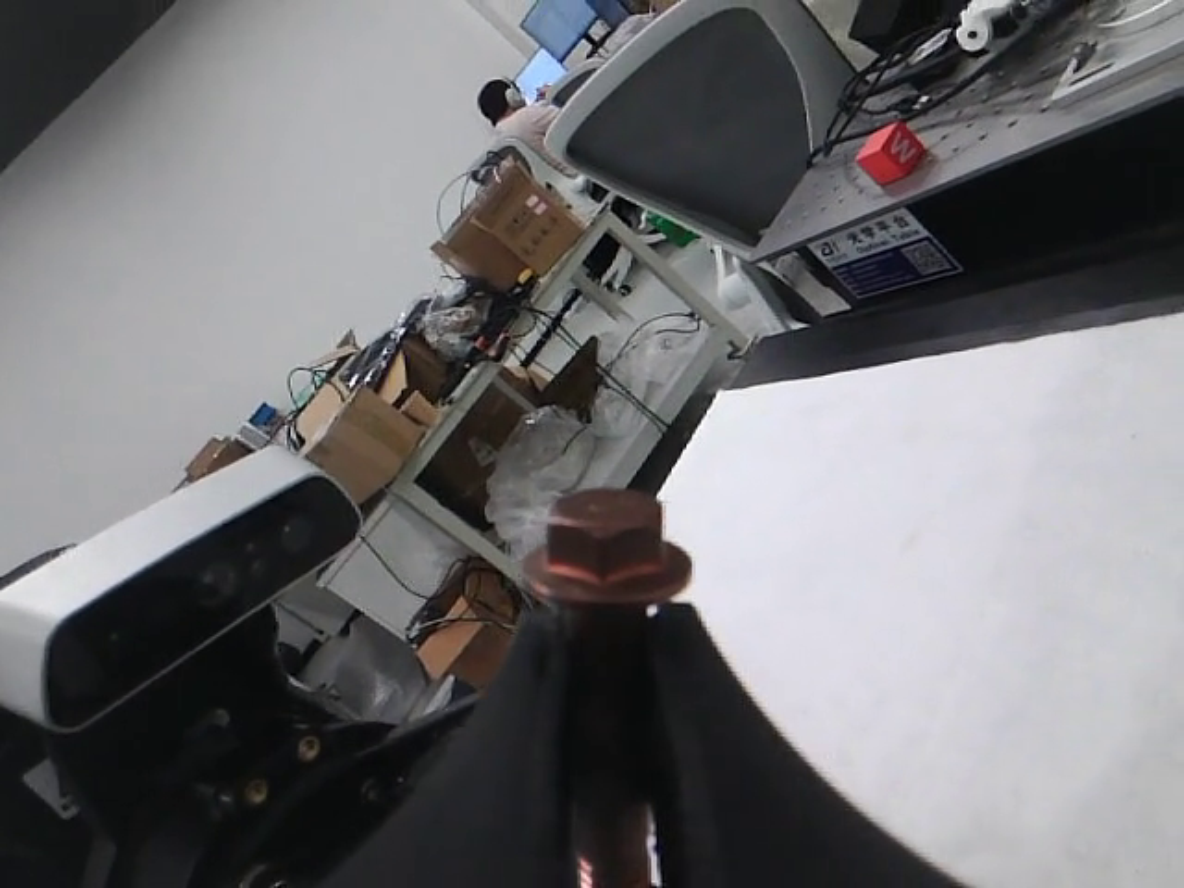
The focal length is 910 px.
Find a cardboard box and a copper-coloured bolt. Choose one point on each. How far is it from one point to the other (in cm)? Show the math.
Cardboard box: pixel (520, 226), depth ~ 249.5 cm
Copper-coloured bolt: pixel (605, 554), depth ~ 10.2 cm
Gap in the image plane ~ 55.2 cm
Depth gap = 249.5 - 10.2 = 239.3 cm
Total distance = sqrt(gap in the image plane**2 + depth gap**2) = sqrt(55.2**2 + 239.3**2) = 245.6 cm
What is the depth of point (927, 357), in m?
0.600
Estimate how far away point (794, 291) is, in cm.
141.0
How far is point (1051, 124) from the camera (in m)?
0.551
